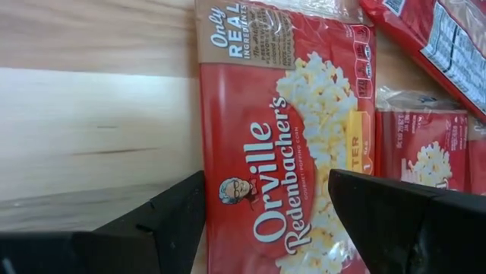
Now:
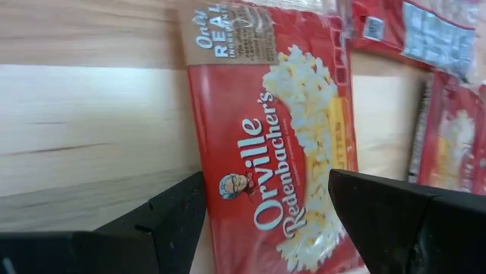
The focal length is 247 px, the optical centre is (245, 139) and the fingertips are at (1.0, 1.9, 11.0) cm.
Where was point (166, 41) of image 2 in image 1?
[186, 49]
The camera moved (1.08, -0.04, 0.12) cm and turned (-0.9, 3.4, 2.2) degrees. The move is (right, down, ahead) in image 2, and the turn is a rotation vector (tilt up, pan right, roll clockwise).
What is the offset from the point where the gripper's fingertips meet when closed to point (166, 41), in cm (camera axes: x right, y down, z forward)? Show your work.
In image 1: (186, 49)
Lens distortion: small
With the camera's turn undone = (186, 49) rotated by (0.9, -3.4, -2.2) degrees = (166, 46)
Shift in y = 46 - 41 = 5 px, too small to triangulate
Estimated depth ≈ 10.3 cm
Right of the camera = (x - centre x) × depth / focal length = (166 - 245) × 10.3 / 247 = -3.3 cm
Down from the camera = (y - centre y) × depth / focal length = (41 - 139) × 10.3 / 247 = -4.1 cm
From the fingertips = (right, down, depth) - fingertips = (-3.3, -4.1, 10.3) - (1.0, 1.9, 11.0) = (-4.3, -6.0, -0.7) cm
Is that point where the fingertips would close? no
